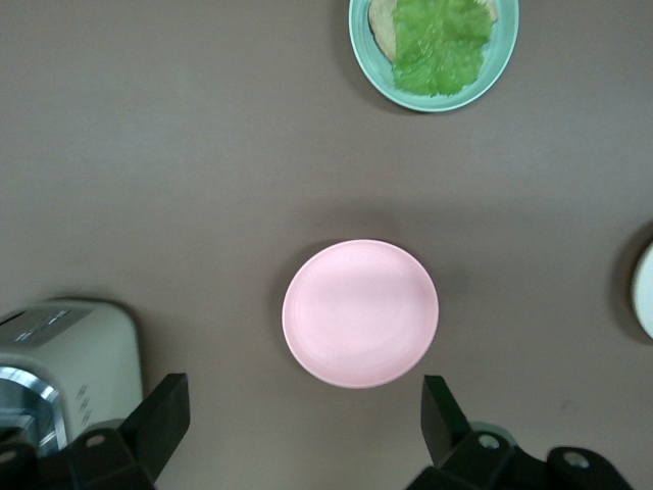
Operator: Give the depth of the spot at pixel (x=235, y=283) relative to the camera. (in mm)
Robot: Roughly 501 millimeters
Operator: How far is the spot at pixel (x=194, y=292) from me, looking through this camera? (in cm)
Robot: Roughly 50 centimeters
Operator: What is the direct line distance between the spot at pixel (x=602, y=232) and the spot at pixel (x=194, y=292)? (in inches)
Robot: Roughly 22 inches
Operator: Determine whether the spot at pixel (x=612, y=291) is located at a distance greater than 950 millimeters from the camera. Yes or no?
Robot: No
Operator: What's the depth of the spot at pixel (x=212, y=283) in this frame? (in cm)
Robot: Roughly 50 centimeters
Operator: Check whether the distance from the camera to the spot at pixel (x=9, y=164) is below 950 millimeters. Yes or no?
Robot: Yes
